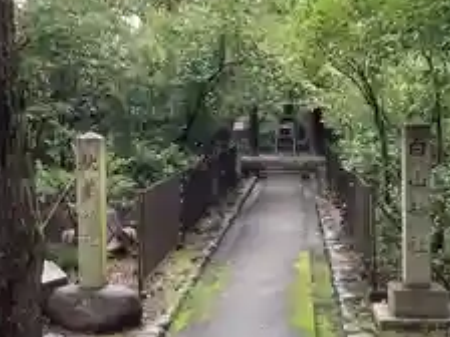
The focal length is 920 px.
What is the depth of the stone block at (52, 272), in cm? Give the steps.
Opposite edges: (46, 259), (46, 288)
Real size ≈ 24.8 cm
Size in the image = 288 - 259 = 29 px
Depth = focal length · real size / size in the image = 920 · 24.8 / 29 = 786.8 cm
